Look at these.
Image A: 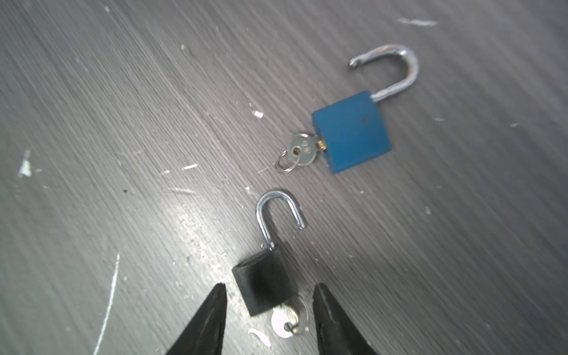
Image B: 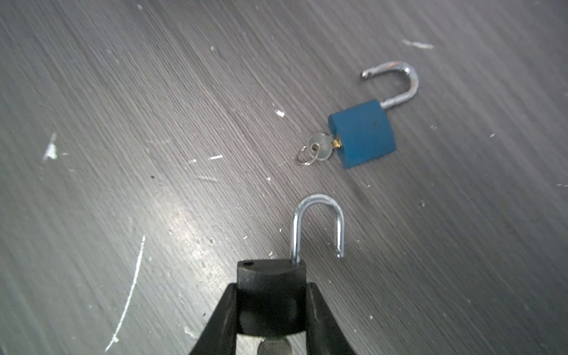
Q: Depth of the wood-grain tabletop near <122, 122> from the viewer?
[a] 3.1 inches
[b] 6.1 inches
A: [b] 6.1 inches
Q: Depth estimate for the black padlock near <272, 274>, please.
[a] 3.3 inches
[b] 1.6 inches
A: [a] 3.3 inches
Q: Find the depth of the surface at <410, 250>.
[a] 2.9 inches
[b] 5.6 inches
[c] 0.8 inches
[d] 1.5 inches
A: [b] 5.6 inches
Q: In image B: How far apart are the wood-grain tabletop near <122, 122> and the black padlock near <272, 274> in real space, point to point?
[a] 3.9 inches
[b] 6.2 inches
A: [b] 6.2 inches
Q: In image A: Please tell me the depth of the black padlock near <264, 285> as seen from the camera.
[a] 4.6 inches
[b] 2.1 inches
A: [a] 4.6 inches
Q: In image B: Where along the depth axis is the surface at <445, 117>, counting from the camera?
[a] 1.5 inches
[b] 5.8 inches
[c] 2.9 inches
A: [b] 5.8 inches
